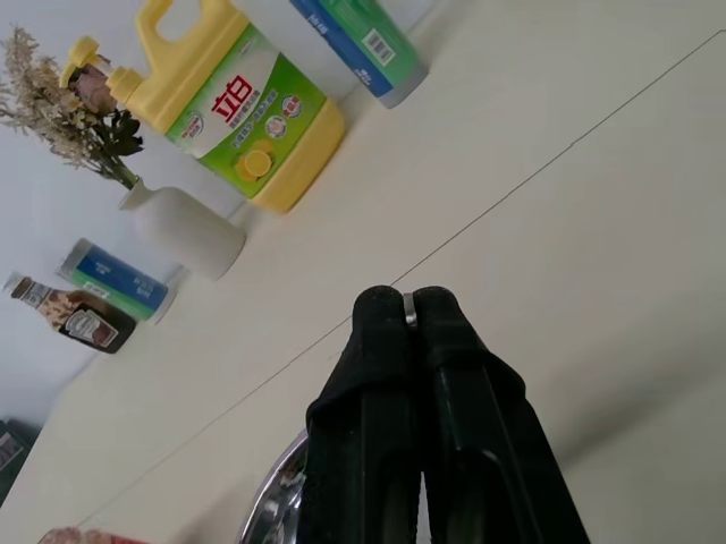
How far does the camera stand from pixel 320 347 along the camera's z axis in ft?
1.01

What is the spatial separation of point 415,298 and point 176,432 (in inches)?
14.71

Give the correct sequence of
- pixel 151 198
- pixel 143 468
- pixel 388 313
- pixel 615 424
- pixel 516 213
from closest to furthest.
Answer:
pixel 388 313 → pixel 615 424 → pixel 516 213 → pixel 143 468 → pixel 151 198

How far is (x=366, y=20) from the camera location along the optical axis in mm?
410

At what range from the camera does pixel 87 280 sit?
58.9 cm

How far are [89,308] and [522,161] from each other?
2.196 feet

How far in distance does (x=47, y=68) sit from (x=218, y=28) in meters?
0.17

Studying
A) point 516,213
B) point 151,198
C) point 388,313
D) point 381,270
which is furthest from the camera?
point 151,198

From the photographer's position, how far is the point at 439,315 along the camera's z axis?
0.270ft

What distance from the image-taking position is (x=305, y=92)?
1.550 ft

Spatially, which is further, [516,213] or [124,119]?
[124,119]

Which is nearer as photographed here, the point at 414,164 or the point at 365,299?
the point at 365,299

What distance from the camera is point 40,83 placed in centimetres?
41.6

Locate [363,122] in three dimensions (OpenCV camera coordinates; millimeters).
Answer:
(8, -166, 495)

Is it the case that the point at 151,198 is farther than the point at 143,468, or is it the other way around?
the point at 151,198

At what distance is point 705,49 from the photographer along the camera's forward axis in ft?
0.72

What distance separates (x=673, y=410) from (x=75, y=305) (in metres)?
0.75

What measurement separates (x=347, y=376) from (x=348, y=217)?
32.8cm

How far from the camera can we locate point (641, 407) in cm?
15.0

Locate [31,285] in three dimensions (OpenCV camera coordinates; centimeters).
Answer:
(-47.6, 1.8, 65.1)

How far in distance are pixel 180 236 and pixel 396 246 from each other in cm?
30.4

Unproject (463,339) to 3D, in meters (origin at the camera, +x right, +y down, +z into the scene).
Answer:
(0.017, 0.011, 0.073)

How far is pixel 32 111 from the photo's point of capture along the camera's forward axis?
0.42m
